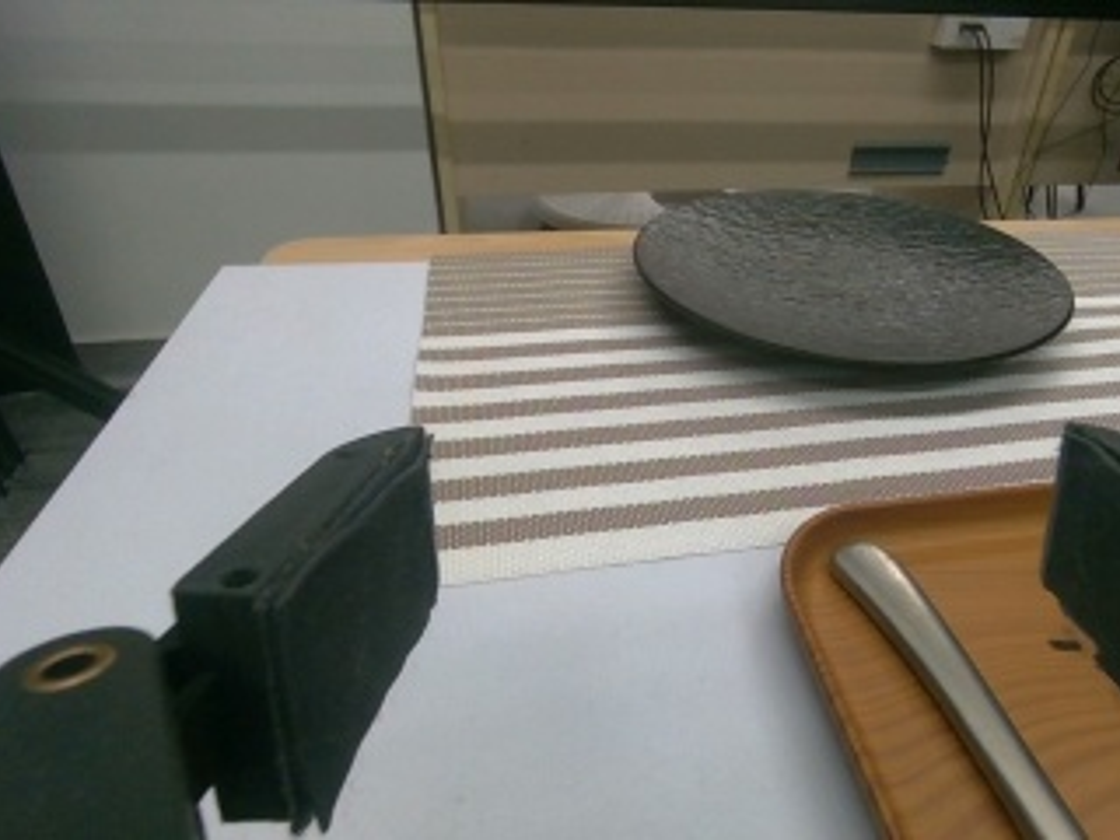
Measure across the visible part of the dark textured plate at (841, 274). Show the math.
Physical size ≈ 19.9 cm
Opposite edges: (645, 278), (1062, 278)
Size in the image = 1062 − 645 = 417 px
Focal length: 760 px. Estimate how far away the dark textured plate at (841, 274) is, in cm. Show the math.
Depth = focal length × physical size ÷ size in the image = 760 × 19.9 ÷ 417 = 36.3 cm
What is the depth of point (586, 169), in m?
1.421
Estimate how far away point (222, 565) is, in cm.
6.5
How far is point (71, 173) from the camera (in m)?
1.216
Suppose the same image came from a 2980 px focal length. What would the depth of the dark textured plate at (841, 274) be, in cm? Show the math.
Depth = focal length × physical size ÷ size in the image = 2980 × 19.9 ÷ 417 = 142.2 cm
